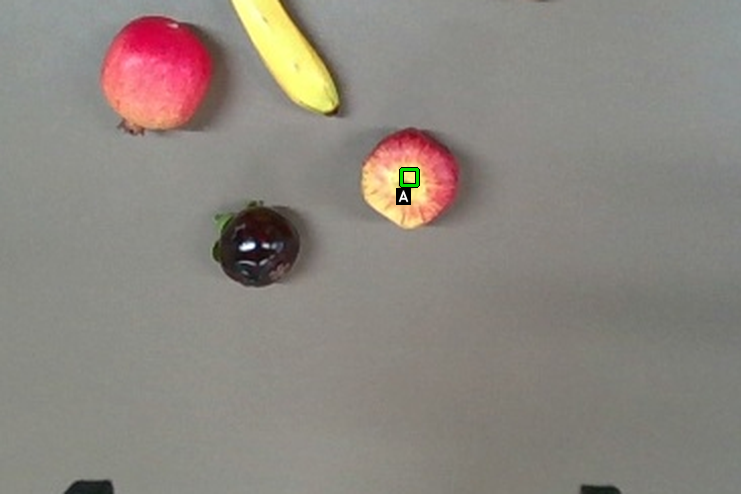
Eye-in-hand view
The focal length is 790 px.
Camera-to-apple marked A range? It's roughly 0.536m from the lens.
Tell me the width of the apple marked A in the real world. The apple marked A: about 0.064m.
